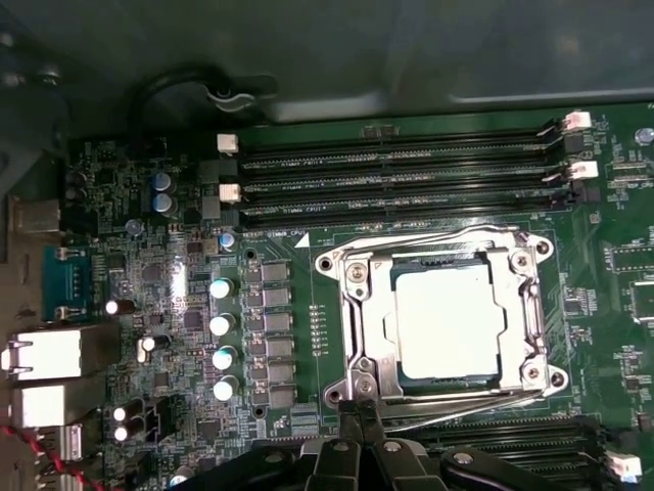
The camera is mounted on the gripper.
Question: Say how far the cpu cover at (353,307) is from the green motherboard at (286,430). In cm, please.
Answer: 5.8 cm

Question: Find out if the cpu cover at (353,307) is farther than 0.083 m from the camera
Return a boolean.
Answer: True

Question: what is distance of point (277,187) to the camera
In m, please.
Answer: 0.175 m

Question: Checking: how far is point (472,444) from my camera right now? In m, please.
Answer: 0.165 m

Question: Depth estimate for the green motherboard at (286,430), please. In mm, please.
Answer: 168 mm

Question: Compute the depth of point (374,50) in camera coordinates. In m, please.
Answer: 0.135 m

